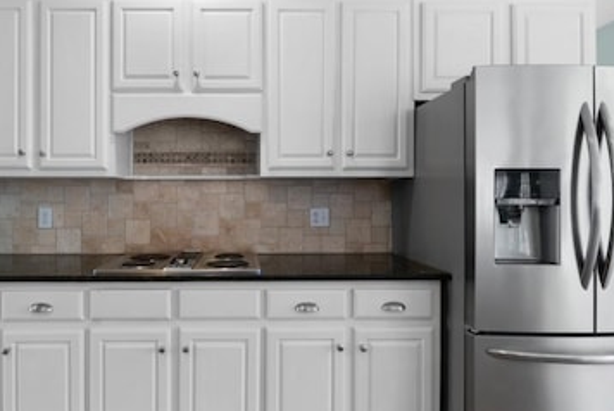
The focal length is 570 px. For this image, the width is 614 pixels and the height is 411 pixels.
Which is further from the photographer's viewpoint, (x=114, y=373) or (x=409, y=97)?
(x=409, y=97)

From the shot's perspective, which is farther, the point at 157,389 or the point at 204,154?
the point at 204,154

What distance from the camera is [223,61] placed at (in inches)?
116

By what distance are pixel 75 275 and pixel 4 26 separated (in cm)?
137

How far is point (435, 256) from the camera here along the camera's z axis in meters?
2.83

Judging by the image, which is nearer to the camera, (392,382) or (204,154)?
(392,382)

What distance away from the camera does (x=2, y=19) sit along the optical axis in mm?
2770

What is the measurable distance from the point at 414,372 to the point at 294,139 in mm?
1277

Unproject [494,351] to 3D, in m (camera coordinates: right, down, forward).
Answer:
(0.75, 0.59, 2.43)

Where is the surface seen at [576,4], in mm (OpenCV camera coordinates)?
(1407, -1062, 3173)

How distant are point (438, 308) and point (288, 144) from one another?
1092 mm

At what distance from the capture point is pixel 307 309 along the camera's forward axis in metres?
2.62

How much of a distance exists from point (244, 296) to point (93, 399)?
0.81m

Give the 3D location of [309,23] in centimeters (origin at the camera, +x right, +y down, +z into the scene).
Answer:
(0, -95, 299)

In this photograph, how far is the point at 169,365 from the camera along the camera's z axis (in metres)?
2.53

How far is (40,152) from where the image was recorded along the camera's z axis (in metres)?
2.83

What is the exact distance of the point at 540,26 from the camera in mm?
3146

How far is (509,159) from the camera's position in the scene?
2.39m

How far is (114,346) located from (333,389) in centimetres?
101

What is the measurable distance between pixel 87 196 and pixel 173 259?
2.44 feet

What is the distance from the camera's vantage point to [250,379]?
2.58m
